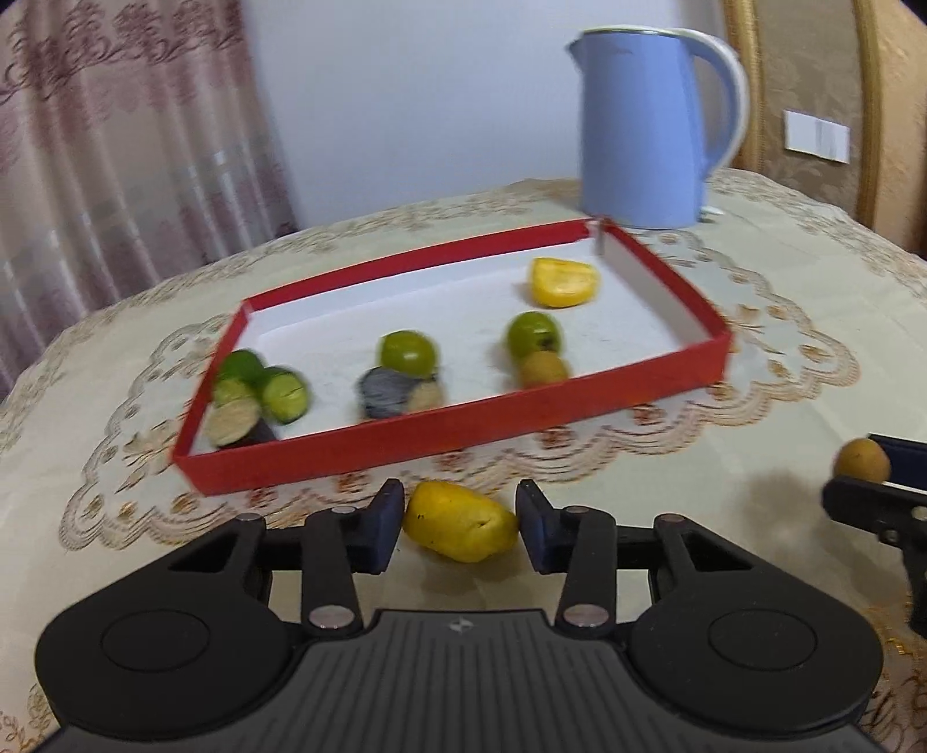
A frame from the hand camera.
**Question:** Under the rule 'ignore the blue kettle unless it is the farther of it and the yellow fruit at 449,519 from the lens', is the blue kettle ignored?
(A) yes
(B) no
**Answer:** (B)

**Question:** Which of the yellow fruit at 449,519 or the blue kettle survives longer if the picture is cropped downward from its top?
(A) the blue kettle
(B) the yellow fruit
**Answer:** (B)

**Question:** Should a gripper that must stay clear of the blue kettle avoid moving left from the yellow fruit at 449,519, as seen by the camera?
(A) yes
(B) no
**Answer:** (B)

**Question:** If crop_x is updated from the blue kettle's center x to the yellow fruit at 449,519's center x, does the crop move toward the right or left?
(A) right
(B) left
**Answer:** (B)

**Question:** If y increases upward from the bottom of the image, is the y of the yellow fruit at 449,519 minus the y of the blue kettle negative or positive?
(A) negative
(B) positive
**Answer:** (A)

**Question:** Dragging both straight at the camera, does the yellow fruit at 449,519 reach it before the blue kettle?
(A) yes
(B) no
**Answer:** (A)

